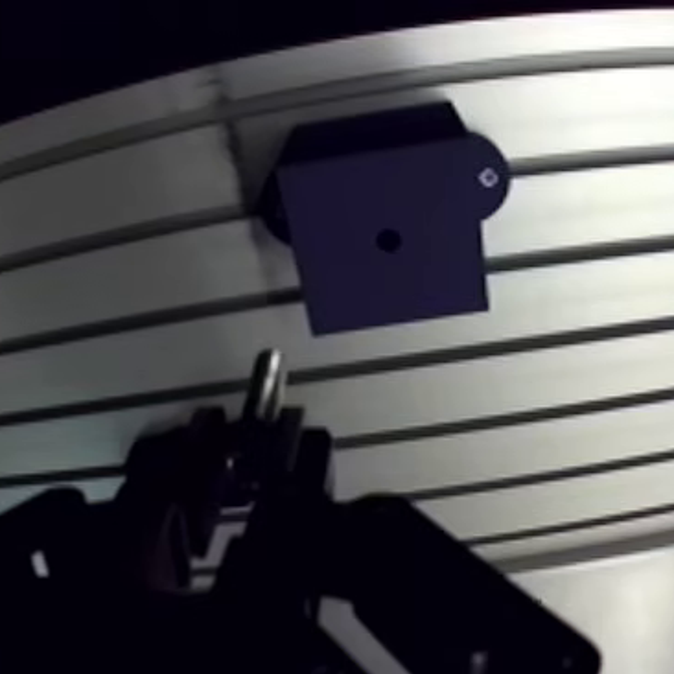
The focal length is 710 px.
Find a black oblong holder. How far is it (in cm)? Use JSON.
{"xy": [387, 186], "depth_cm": 26.0}
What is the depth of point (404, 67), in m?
0.300
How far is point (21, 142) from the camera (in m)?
0.309
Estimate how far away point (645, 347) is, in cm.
38.3
